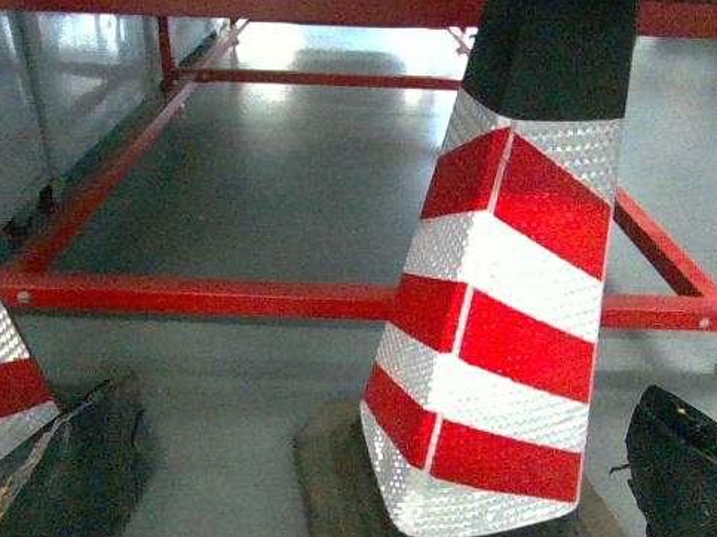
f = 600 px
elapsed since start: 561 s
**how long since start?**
It's been 561 s since start.

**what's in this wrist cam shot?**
A red-and-white striped reflective post with a black top stands in front of a red metal frame, with part of another striped object at the left edge and dark gripper-like shapes in the lower corners.

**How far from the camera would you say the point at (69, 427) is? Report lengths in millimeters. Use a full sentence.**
From where the picture was taken, the point at (69, 427) is about 79 millimeters away.

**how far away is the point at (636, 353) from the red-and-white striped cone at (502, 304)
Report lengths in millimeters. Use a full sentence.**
The straight-line distance between the red-and-white striped cone at (502, 304) and the point at (636, 353) is 647 millimeters.

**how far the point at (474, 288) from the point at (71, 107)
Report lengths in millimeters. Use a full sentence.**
As the crow flies, the point at (474, 288) to the point at (71, 107) is 1206 millimeters.

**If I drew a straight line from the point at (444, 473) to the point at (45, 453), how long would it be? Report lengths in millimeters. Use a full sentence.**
The direct distance between the point at (444, 473) and the point at (45, 453) works out to 536 millimeters.

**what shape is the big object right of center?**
It's a tall, tapered post with flat sides, wider at the bottom than at the top.

